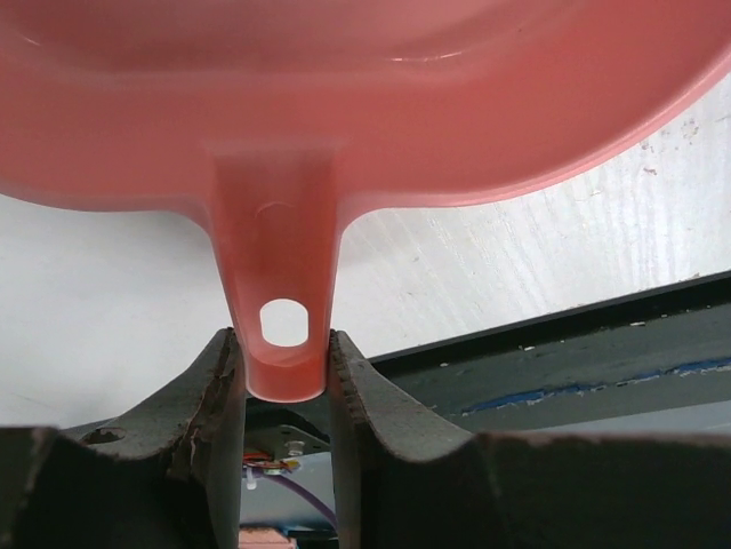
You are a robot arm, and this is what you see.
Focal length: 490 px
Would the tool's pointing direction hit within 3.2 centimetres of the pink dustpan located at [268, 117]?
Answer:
no
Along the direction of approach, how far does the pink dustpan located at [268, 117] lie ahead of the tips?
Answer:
0.9 centimetres more.
